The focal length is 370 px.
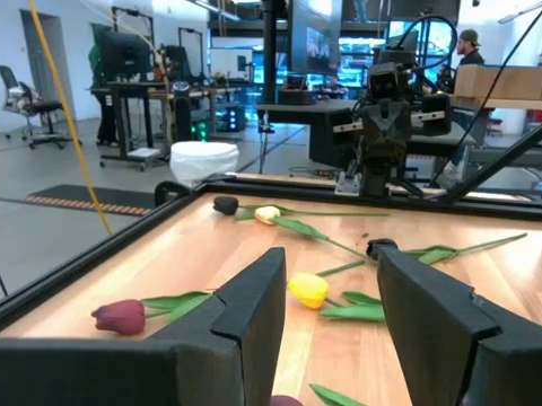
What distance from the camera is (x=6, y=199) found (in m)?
3.569

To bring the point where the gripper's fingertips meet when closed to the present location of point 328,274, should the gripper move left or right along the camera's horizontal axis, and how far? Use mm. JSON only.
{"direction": "right", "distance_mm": 58}

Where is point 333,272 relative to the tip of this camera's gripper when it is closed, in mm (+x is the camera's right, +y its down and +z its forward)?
(66, 74, 380)

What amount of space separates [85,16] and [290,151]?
13.423ft

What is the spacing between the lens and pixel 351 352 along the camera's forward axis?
1.125ft

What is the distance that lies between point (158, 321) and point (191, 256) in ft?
0.496

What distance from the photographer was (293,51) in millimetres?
1267

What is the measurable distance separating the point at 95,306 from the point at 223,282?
14.4cm

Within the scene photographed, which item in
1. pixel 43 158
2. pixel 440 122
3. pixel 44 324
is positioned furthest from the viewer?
pixel 43 158

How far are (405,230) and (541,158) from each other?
89.96 inches

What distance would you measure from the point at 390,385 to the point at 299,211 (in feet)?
1.426

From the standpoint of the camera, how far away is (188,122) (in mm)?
3339

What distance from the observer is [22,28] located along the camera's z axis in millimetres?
6335

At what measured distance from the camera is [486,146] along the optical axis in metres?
2.273

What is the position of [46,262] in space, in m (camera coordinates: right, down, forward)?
(-1.421, 0.379, 2.429)

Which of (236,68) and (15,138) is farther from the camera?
(15,138)

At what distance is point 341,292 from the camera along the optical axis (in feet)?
1.450

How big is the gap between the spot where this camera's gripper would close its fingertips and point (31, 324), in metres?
0.398

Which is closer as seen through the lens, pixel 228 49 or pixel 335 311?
pixel 335 311

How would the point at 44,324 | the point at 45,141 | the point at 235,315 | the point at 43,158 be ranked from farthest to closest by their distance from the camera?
the point at 45,141
the point at 43,158
the point at 44,324
the point at 235,315

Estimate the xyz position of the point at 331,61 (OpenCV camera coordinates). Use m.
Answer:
(0.293, -0.680, 1.740)

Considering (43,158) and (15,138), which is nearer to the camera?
(43,158)

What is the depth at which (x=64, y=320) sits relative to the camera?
1.287 feet

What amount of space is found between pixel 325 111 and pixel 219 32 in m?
4.849

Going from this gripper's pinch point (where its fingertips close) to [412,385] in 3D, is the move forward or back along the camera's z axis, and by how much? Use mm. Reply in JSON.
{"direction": "back", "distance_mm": 27}

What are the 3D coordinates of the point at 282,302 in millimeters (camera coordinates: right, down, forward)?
(3, 26, 94)

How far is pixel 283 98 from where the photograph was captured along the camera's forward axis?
1.436 metres
